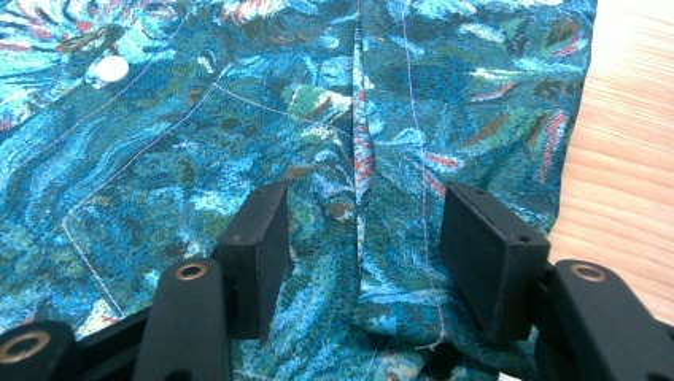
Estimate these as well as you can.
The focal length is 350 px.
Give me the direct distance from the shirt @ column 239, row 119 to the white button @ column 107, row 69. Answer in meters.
My estimate is 0.070 m.
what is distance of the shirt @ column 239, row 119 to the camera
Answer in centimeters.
Close to 12.9 cm.
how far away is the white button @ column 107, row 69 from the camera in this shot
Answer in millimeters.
Depth: 148 mm.
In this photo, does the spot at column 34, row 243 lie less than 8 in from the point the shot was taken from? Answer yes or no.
Yes
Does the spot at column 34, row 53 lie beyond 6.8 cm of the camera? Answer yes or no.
Yes
